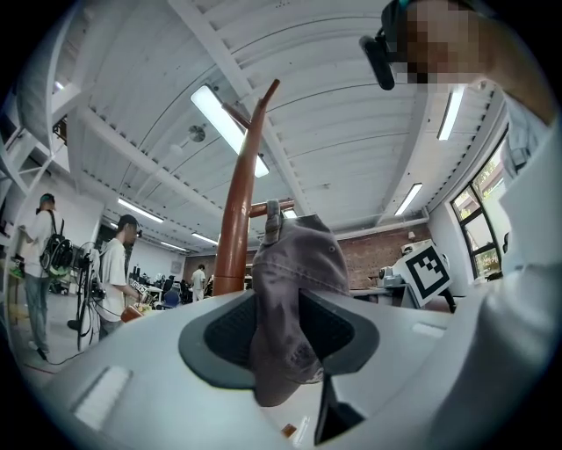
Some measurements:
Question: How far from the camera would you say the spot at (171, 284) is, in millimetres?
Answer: 3830 mm

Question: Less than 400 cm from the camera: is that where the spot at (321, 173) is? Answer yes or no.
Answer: yes

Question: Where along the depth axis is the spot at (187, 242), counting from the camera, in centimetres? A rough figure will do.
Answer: 474 cm

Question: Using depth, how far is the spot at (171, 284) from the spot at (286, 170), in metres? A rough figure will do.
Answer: 5.52 m

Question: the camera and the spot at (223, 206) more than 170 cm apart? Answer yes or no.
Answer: yes

